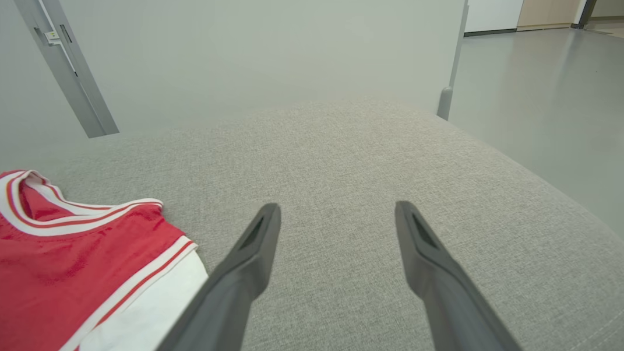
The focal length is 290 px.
What's the z-distance of pixel (13, 133) from the camera? Report lengths in inches.
Answer: Its depth is about 26 inches.
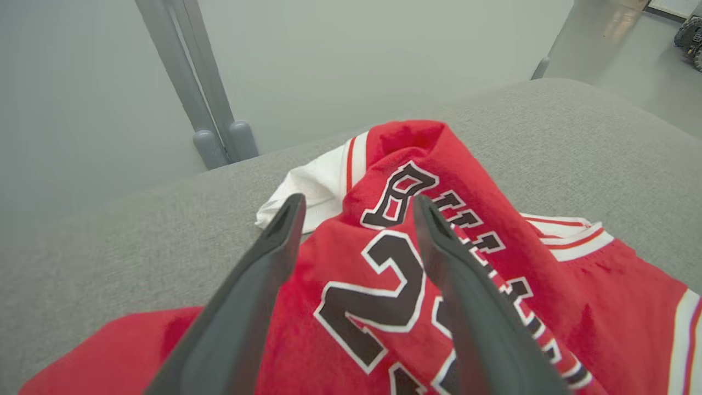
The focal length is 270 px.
What's the z-distance of pixel (641, 221) from the camera? Report lengths in inches.
Answer: Its depth is about 9 inches.
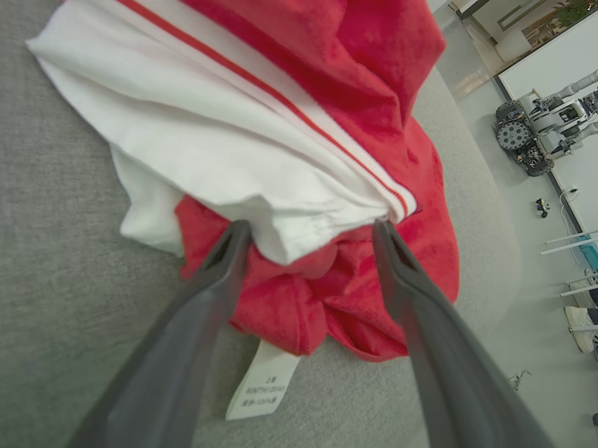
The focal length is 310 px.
What's the z-distance of pixel (210, 54) from the camera? Report lengths in inches.
Answer: Its depth is about 4 inches.
